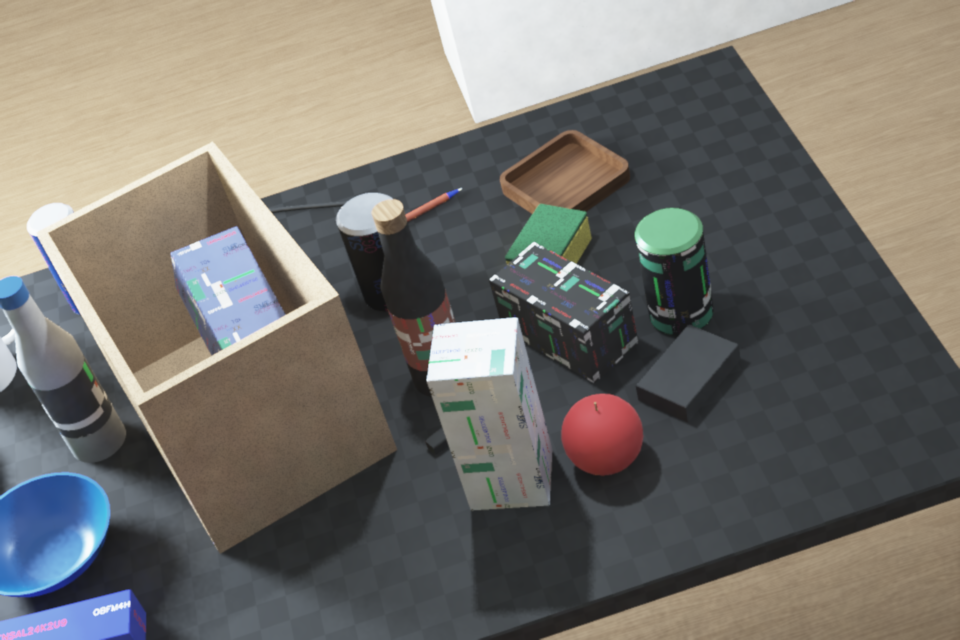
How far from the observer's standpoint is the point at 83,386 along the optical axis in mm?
1497

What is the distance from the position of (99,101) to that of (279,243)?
2.00 metres

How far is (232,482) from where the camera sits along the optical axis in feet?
4.57

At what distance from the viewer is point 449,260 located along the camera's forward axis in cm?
166.6

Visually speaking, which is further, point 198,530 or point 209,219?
point 209,219

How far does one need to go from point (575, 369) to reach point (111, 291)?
494mm

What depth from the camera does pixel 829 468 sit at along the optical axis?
1.36 m

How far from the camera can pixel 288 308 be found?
159.0 centimetres

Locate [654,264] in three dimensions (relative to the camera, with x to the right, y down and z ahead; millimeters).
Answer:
(170, -54, 1447)

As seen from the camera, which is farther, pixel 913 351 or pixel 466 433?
pixel 913 351

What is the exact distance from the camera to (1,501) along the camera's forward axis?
149.2cm

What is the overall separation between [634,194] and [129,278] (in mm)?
564

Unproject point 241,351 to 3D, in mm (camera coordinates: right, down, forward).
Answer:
(-210, 28, 1311)

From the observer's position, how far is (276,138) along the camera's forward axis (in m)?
3.04

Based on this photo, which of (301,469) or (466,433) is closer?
(466,433)

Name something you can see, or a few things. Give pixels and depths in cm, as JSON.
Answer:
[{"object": "box", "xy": [566, 311], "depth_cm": 146.6}, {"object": "bottle", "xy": [410, 290], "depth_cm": 142.2}]

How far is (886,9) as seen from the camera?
2.93 metres

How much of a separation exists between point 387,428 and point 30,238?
173.6 centimetres
